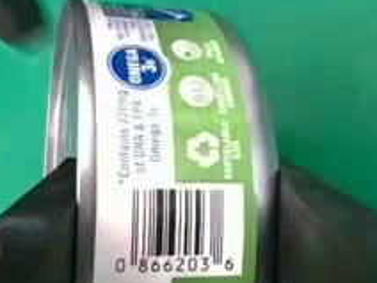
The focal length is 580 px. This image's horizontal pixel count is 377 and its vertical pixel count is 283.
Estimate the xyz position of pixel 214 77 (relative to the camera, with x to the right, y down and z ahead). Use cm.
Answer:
(0.4, -1.1, 9.7)

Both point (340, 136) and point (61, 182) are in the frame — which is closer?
point (61, 182)

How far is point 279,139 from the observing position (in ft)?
0.532

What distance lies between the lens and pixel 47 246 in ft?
0.226

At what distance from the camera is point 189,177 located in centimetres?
9.0

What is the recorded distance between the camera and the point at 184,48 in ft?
0.326

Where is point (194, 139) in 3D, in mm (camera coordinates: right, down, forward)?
(1, 0, 91)

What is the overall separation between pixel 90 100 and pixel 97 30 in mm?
14

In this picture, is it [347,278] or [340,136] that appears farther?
[340,136]

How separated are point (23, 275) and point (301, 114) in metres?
0.112

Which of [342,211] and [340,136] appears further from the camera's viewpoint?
[340,136]

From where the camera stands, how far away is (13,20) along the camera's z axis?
0.090 m

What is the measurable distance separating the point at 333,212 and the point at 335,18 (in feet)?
0.323

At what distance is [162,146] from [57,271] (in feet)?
0.087

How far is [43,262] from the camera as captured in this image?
0.217 ft

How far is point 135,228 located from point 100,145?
0.013 m

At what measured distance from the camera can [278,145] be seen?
16.1 cm

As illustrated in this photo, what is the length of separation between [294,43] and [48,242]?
0.120 metres

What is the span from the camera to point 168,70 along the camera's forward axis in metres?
0.095

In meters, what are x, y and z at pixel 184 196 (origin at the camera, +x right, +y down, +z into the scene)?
(-0.001, 0.008, 0.089)

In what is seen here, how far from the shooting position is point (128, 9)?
0.351 feet
